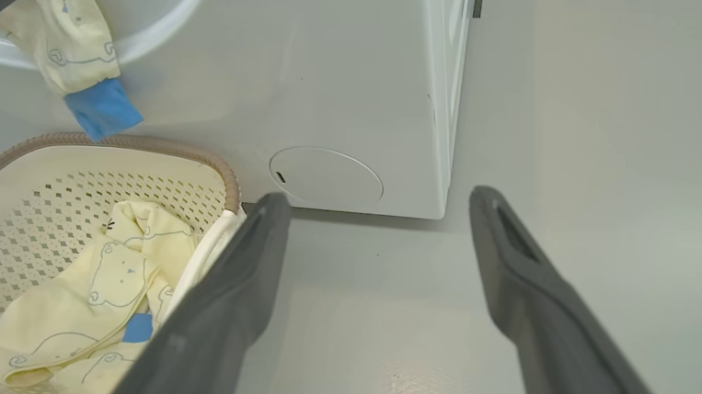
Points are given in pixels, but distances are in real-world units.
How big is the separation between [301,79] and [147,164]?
8.51 inches

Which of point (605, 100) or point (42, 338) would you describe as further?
point (605, 100)

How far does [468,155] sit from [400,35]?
0.919 ft

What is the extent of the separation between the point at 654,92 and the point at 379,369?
0.444 m

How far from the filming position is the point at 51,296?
46.0cm

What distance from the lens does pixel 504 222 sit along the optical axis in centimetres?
9.1

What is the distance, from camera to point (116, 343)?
1.499 feet

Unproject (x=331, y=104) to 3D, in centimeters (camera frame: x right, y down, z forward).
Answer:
(-1.4, -6.8, 32.8)

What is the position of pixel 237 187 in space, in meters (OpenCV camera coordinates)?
(-0.089, -0.008, 0.369)

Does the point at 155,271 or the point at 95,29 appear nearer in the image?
the point at 95,29

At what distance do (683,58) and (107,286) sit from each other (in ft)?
2.321

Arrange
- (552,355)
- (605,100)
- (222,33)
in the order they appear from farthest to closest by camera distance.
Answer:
(605,100)
(222,33)
(552,355)

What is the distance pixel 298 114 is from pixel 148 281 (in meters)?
0.246

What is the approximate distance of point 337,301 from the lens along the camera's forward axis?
0.457 m

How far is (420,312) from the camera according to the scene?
0.435 metres

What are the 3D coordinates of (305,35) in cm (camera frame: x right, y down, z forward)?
(-2.8, -10.1, 27.6)

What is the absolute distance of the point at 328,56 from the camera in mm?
288

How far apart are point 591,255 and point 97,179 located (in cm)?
50.5

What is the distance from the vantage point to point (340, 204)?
462 millimetres

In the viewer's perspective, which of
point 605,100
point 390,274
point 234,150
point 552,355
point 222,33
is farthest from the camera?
point 605,100

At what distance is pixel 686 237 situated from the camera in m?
0.418

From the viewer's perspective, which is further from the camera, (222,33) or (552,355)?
(222,33)

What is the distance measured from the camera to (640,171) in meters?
0.462
